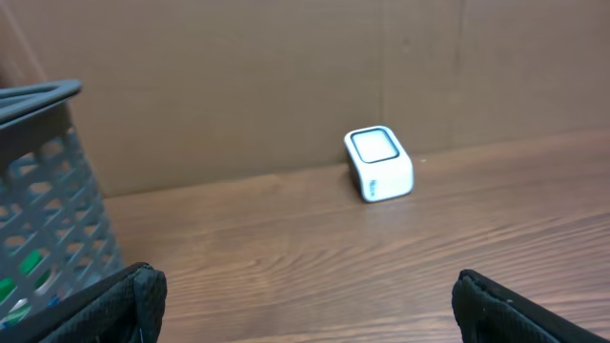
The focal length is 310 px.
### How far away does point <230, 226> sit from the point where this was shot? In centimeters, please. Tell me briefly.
The camera is 53.0 cm from point <230, 226>.

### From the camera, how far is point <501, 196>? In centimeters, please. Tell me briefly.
Close to 49.8 cm.

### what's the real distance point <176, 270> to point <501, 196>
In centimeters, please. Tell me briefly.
Best guess: 52.0 cm.

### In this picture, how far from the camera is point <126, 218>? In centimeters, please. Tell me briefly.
Estimated at 59.5 cm.

